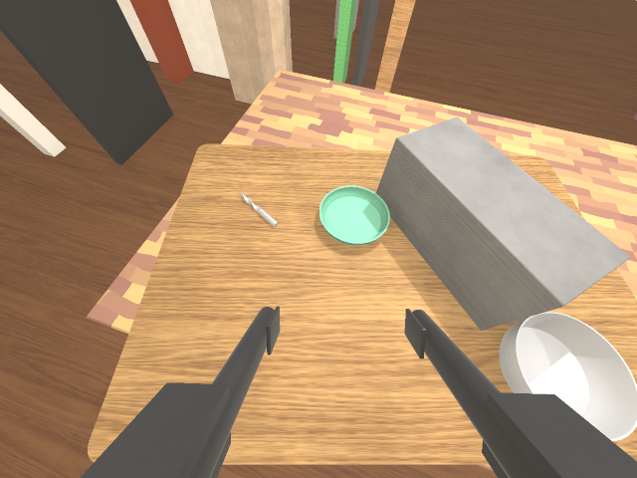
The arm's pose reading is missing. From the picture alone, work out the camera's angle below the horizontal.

60°

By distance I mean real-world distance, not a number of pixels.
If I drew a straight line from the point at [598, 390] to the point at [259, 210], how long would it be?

16.4 in

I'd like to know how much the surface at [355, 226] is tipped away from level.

0°

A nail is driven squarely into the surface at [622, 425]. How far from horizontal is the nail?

2°

